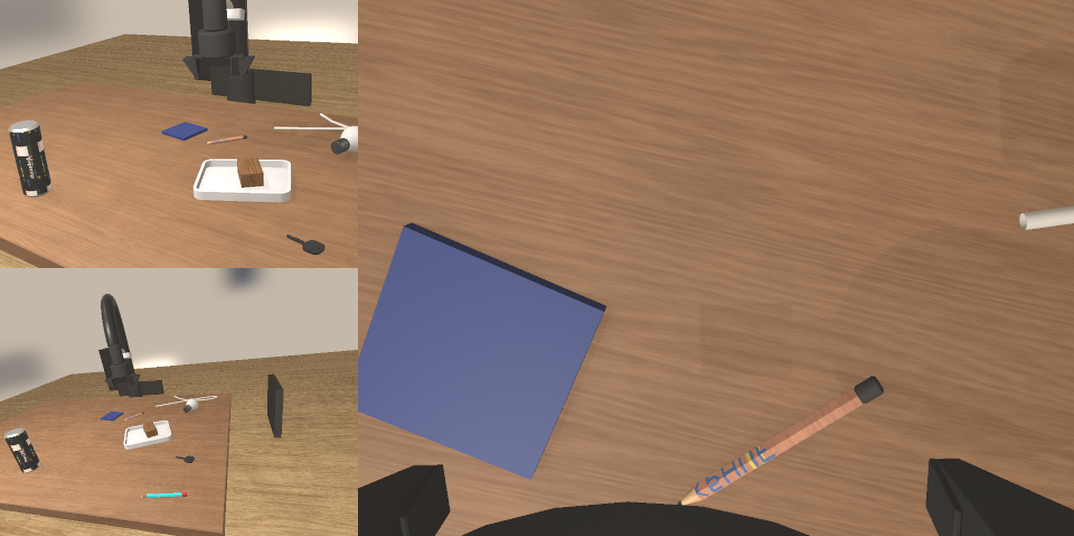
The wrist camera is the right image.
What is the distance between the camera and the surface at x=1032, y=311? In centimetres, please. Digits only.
24.9
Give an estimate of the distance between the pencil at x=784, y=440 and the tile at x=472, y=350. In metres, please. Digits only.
0.121
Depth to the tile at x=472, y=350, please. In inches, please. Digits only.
9.8
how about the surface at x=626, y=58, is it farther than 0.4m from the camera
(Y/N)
N.
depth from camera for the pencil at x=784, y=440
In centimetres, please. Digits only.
25.6
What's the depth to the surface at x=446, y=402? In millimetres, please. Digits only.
254
